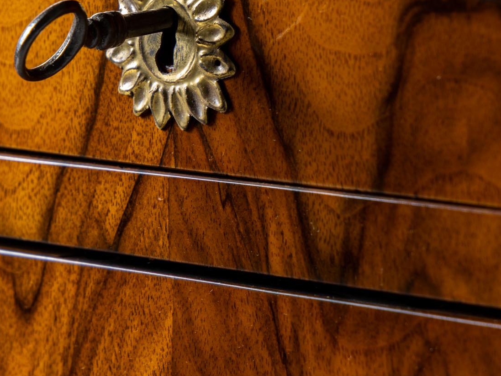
Q: Where along the depth axis is the floral escutcheon, counting from the camera? Use mm.
A: Looks like 367 millimetres.
